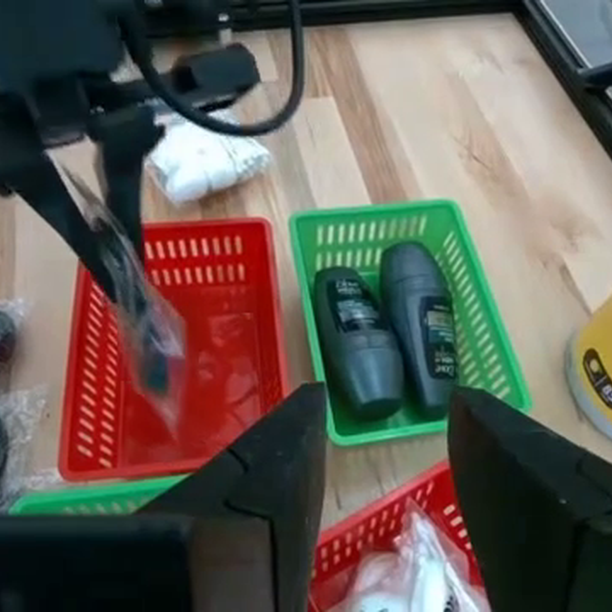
in the photo, which way should the gripper shift sideways to get out of the way of the red basket near <208, 255>?
Right.

For the green basket near <340, 237> to end up at the red basket near <208, 255>, does it shift right or left?
Left.

